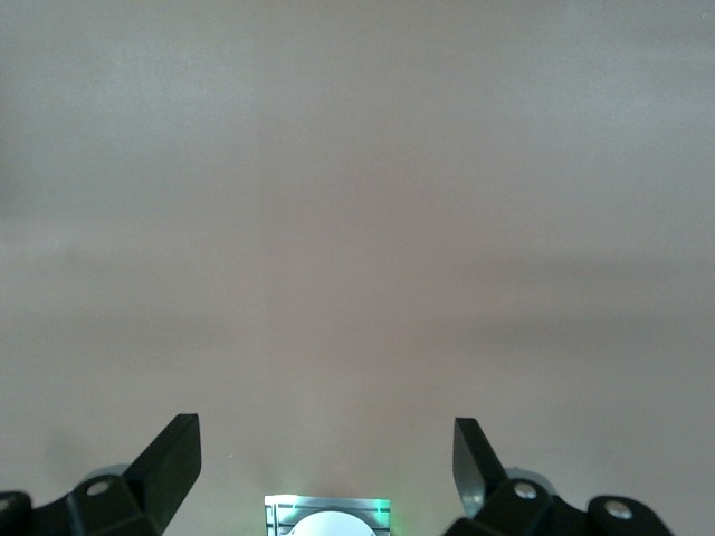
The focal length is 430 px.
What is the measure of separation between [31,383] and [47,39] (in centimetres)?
46.8

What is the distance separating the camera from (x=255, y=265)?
569 mm

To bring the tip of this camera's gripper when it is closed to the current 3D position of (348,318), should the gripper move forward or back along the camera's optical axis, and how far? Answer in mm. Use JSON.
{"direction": "forward", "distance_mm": 419}

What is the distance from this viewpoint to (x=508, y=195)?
53.6cm

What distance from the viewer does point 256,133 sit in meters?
0.528

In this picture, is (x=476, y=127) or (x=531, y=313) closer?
(x=476, y=127)

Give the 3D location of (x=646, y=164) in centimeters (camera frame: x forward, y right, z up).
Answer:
(52.1, 34.8, 12.8)

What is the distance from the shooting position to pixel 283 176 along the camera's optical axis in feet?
1.770

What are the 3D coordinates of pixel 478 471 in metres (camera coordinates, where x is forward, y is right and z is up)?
(0.117, 0.032, -0.055)

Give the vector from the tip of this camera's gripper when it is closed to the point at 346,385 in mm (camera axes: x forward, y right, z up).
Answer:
(445, -8, -104)

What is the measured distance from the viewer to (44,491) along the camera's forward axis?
2.209 feet

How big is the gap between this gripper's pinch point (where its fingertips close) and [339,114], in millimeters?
433

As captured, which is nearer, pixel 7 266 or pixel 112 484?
pixel 112 484

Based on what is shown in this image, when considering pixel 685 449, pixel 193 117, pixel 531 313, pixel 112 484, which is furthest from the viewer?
pixel 685 449

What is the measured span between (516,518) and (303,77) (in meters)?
0.513

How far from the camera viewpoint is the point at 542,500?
101mm

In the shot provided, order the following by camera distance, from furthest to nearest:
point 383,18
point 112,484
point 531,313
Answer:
1. point 531,313
2. point 383,18
3. point 112,484

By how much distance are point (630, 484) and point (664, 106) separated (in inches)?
20.65

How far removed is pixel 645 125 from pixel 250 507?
2.497 ft

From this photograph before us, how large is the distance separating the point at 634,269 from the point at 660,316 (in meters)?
0.078

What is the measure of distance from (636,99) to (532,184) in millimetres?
150

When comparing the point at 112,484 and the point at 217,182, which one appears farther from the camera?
the point at 217,182

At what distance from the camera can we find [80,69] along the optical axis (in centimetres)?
51.7

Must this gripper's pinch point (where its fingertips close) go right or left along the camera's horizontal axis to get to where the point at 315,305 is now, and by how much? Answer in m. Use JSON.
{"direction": "left", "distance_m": 0.049}

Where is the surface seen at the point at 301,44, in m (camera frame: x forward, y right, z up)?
(0.501, -0.069, 0.263)

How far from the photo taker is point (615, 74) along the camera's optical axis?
1.632 feet

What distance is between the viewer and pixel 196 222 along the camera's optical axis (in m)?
0.558
